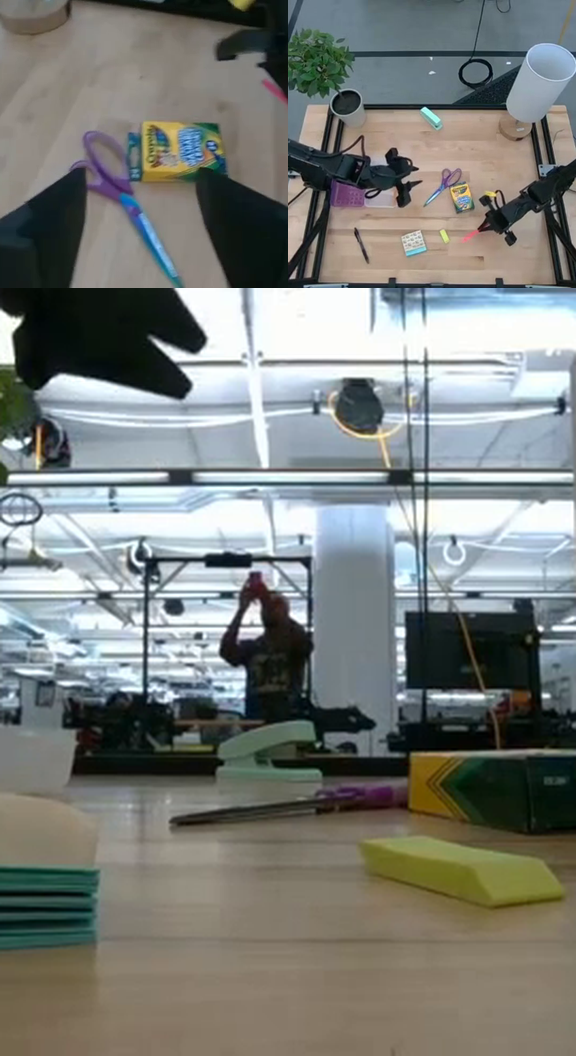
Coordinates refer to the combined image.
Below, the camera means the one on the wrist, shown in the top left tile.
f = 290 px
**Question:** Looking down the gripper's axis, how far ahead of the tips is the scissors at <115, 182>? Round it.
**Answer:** approximately 20 centimetres

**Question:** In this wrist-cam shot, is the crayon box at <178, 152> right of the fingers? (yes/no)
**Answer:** yes

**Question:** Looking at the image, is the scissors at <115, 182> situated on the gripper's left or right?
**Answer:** left

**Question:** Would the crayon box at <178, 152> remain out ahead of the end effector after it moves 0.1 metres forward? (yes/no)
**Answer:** yes

